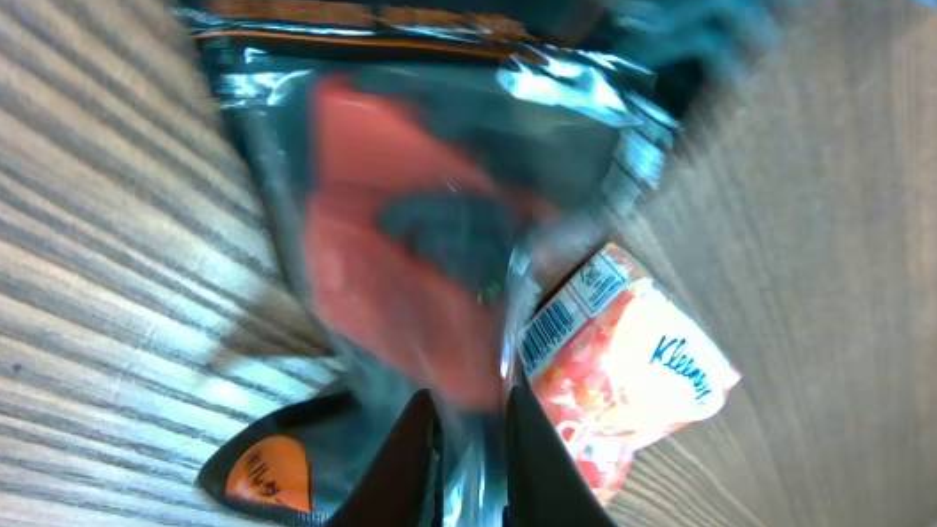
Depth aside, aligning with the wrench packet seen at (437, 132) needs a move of 0.7 cm to the left and 3.8 cm up.
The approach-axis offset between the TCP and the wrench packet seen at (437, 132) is 3.5 cm.
